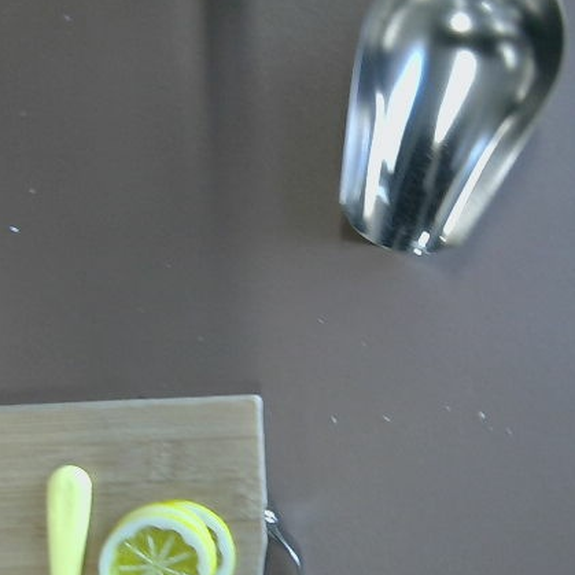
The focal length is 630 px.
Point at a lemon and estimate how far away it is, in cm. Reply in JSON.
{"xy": [158, 560], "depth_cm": 32.5}
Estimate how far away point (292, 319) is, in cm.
34.7
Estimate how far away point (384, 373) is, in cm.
34.7
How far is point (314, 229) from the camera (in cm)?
34.5
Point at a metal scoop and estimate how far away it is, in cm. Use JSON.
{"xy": [457, 70], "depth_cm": 31.5}
